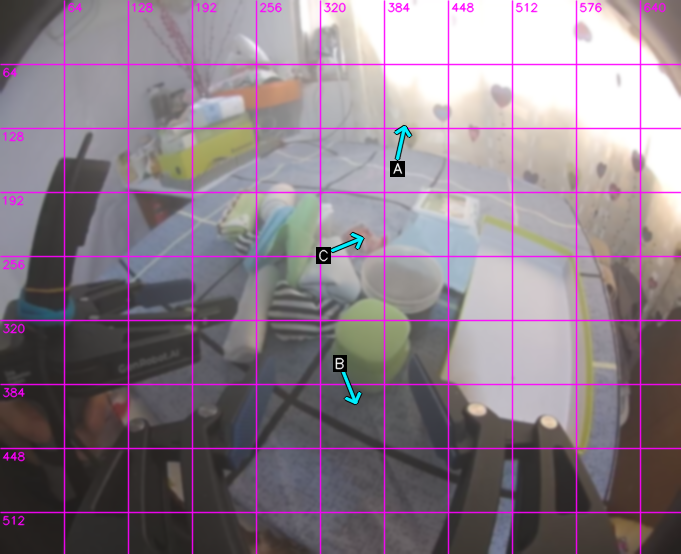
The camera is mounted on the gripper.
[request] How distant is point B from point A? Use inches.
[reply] 26.6in.
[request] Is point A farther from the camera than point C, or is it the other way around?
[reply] Point A.
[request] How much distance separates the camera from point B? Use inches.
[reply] 7.8in.
